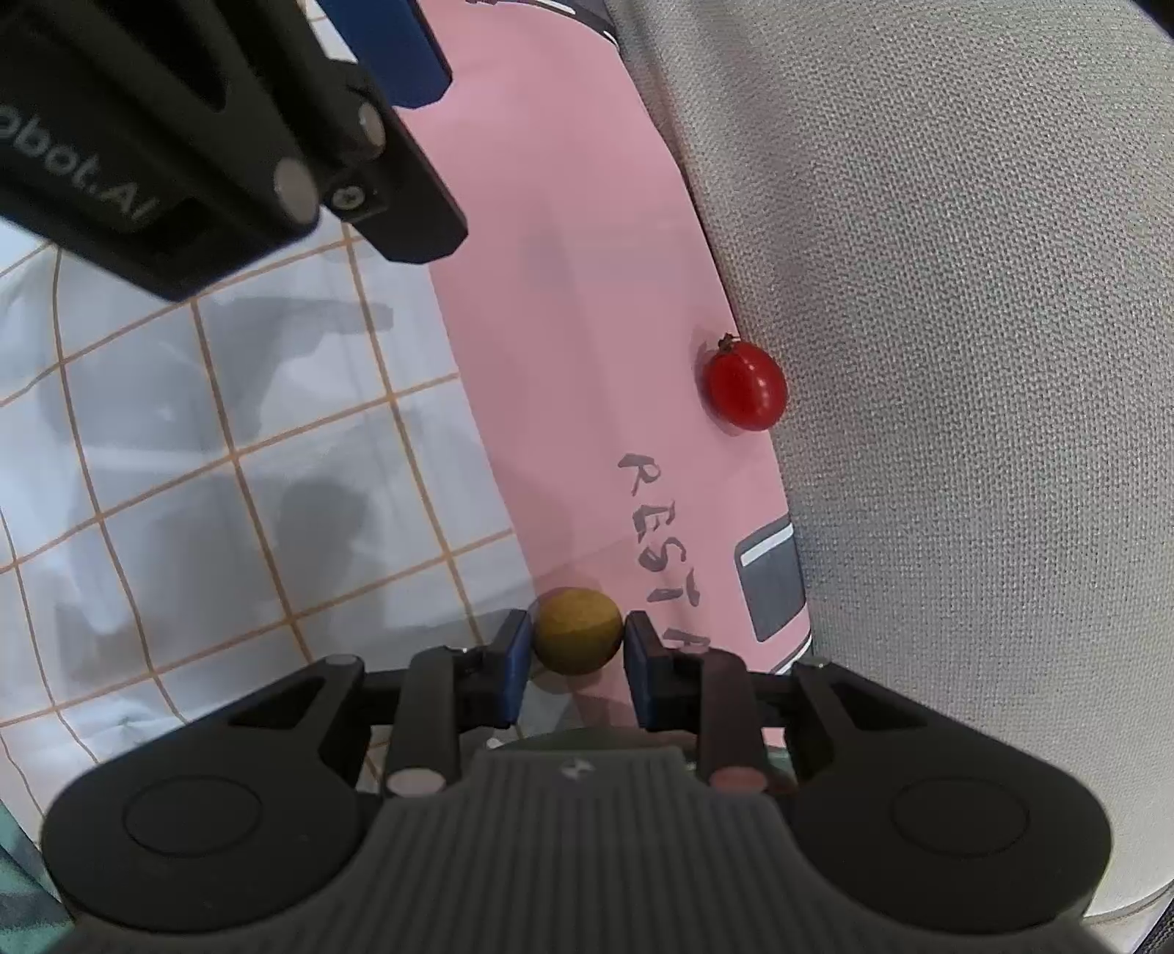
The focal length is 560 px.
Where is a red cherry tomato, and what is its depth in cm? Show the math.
Location: (745, 386)
Opposite edges: (701, 366), (787, 405)
Size in the image = √((787 − 701)² + (405 − 366)²) = 94 px
Actual size ≈ 3.3 cm
Depth = focal length × actual size ÷ size in the image = 560 × 3.3 ÷ 94 = 19.7 cm
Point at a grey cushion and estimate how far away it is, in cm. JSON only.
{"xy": [954, 368], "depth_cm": 15.2}
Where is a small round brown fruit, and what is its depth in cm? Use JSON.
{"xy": [577, 630], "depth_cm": 13.3}
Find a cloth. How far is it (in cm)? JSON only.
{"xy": [558, 309], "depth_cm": 15.6}
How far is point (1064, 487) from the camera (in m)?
0.14
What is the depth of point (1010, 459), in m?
0.15
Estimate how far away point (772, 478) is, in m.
0.21
